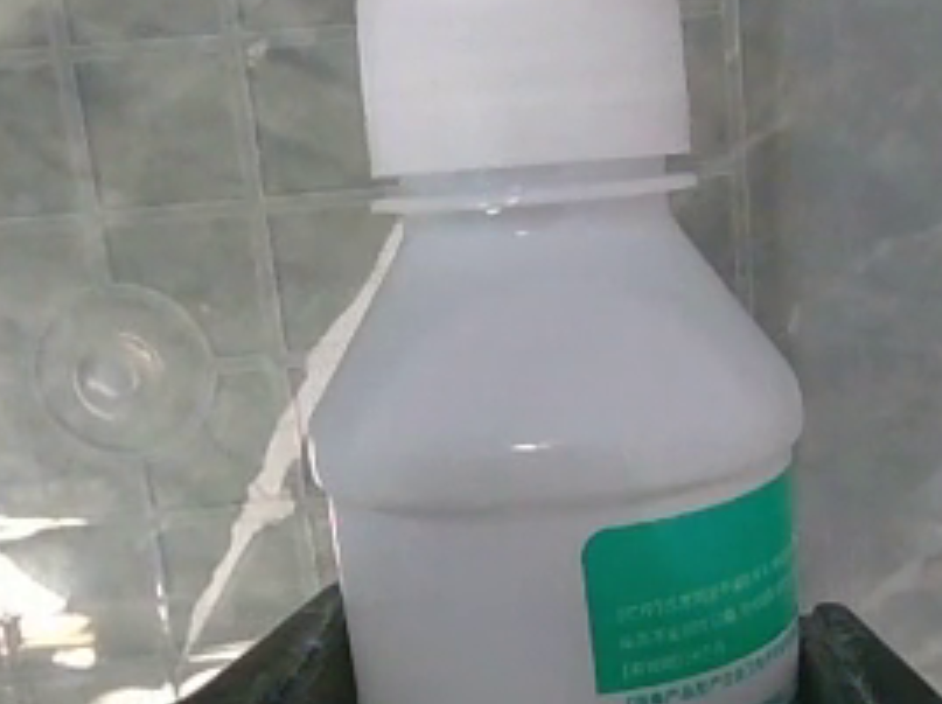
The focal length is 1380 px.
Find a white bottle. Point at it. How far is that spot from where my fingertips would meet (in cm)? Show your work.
Where the fingertips would meet: pixel (621, 608), depth ≈ 14.9 cm
White bottle: pixel (558, 425), depth ≈ 11.0 cm
Forward = object depth − fingertip depth = 11.0 − 14.9 = -3.9 cm
Right of the fingertips ≈ -0.4 cm
Down from the fingertips ≈ -1.9 cm
Distance = √(forward² + right² + down²) = √((-3.9)² + (-0.4)² + (-1.9)²) = 4.4 cm
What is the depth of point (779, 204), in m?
0.198
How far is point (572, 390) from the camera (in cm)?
11.1
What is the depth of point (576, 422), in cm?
11.0
